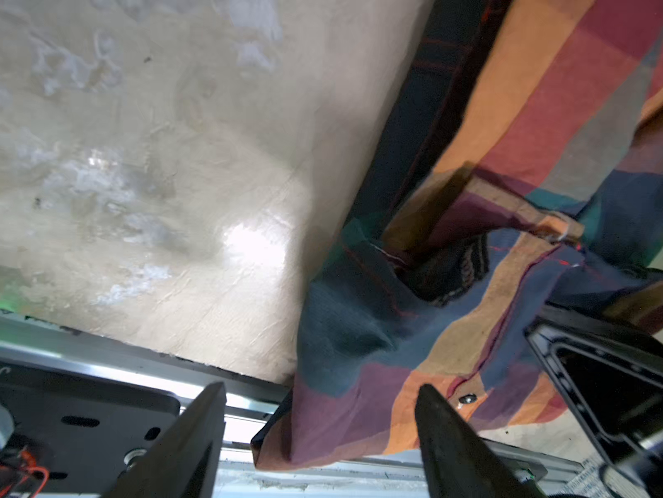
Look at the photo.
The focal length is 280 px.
depth from camera for the point at 362,93
[A] 17in [B] 5in [C] 11in [D] 7in
Answer:
[B] 5in
What's the depth to the point at 31,174?
[A] 4in [B] 3in
Answer:
[A] 4in
If you measured from the camera, would the point at 556,227 or the point at 254,138 be closer?
[A] the point at 556,227 [B] the point at 254,138
Answer:
[B] the point at 254,138
Give me the depth of the point at 78,162.
[A] 4in [B] 6in [C] 10in
Answer:
[A] 4in
what depth is the point at 361,472 at
[A] 7in [B] 11in
Answer:
[B] 11in
Work out how far the point at 497,139 is from the camera's viewpoint.
[A] 3in [B] 5in [C] 2in [D] 1in
Answer:
[B] 5in
